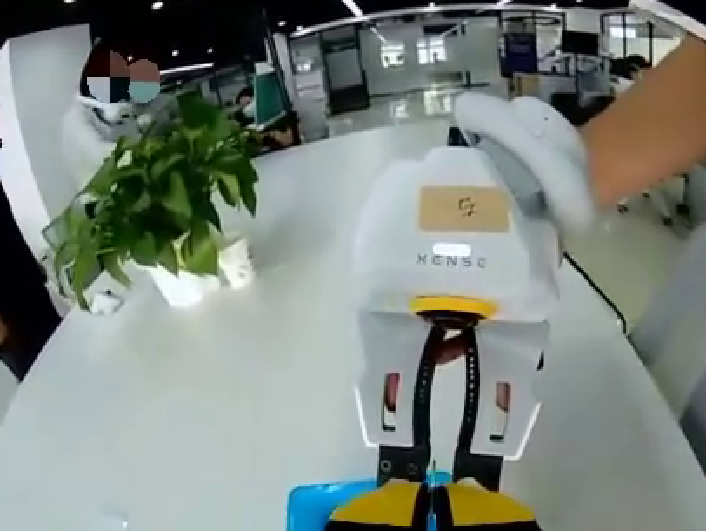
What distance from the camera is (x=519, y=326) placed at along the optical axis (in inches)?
5.58

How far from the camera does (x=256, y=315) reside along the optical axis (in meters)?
0.526

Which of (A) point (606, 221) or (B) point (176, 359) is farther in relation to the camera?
(A) point (606, 221)

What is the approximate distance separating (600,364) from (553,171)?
304 mm

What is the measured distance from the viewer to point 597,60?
3473mm

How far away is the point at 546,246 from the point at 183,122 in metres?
0.570

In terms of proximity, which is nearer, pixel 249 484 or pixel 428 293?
pixel 428 293

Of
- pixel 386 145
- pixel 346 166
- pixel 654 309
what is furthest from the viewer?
pixel 386 145

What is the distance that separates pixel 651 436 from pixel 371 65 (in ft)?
18.094

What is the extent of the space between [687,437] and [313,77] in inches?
224.54

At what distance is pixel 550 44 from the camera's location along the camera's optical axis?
3.898 m

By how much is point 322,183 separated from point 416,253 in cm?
94.5

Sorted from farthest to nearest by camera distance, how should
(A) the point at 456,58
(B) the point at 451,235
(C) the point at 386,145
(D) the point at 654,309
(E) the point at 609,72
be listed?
1. (A) the point at 456,58
2. (E) the point at 609,72
3. (C) the point at 386,145
4. (D) the point at 654,309
5. (B) the point at 451,235

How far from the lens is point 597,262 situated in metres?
1.553

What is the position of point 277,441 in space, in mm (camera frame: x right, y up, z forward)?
(-81, -168, 329)

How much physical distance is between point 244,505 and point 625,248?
2.061 m

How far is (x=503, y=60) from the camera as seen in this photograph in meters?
4.156

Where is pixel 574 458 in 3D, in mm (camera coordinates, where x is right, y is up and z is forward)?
(177, -156, 229)

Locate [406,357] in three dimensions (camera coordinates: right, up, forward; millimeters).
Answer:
(23, -41, 159)

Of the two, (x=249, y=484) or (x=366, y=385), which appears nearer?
(x=366, y=385)

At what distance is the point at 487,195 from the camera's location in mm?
101

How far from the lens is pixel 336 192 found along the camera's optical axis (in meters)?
0.909

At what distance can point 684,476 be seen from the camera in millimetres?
169
